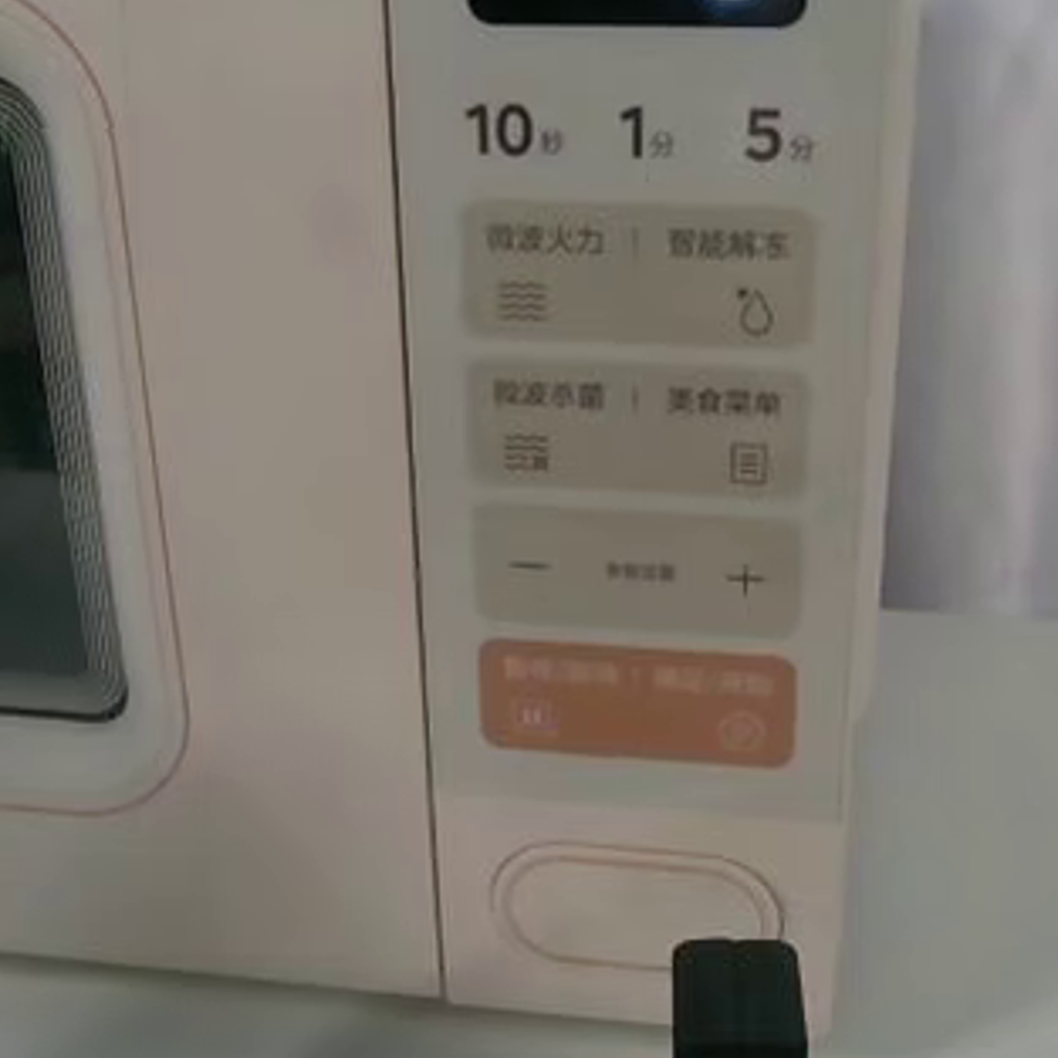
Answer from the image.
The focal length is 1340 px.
the orange key at (x=633, y=708) distance from the button at (x=633, y=907) = 0.046 m
longest side of the button at (x=633, y=907) = 0.058 m
length estimate for the orange key at (x=633, y=708) = 0.059 m
